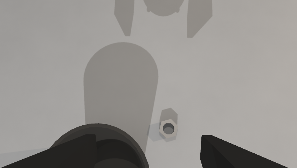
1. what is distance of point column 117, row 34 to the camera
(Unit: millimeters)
Around 262 mm
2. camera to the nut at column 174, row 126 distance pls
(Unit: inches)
Around 8.5 in
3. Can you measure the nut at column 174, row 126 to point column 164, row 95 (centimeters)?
Around 4.0 cm
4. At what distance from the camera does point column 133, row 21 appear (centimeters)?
Around 26.6 cm
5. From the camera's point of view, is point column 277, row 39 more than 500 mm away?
No
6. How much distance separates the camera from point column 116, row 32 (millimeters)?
Around 263 mm
